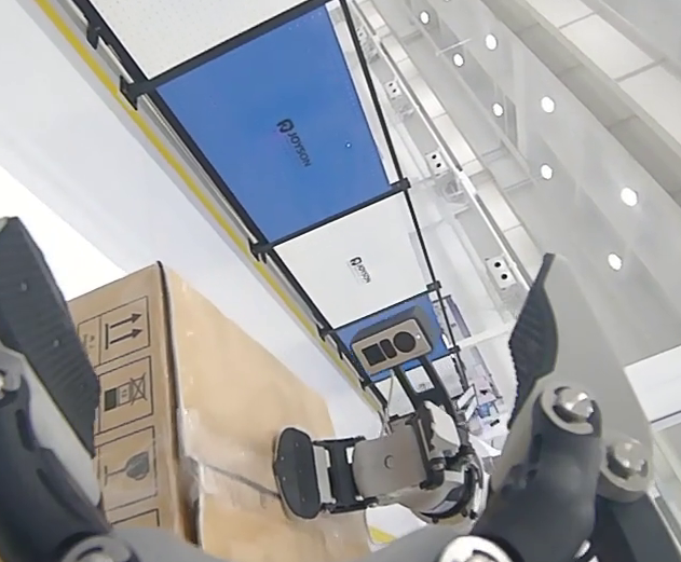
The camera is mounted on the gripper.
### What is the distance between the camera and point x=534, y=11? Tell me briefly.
In this image, the depth of point x=534, y=11 is roughly 606 cm.

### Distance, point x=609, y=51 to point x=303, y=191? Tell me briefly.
The vector from point x=609, y=51 to point x=303, y=191 has a length of 455 cm.

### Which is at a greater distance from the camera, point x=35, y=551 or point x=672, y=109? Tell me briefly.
Between point x=35, y=551 and point x=672, y=109, the greater distance from the camera belongs to point x=672, y=109.

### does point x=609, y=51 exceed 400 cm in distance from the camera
yes

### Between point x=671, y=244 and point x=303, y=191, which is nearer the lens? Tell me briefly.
Depth-wise, of point x=303, y=191 and point x=671, y=244, the nearer is point x=303, y=191.

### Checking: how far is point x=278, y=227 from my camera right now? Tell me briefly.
The camera is separated from point x=278, y=227 by 342 cm.

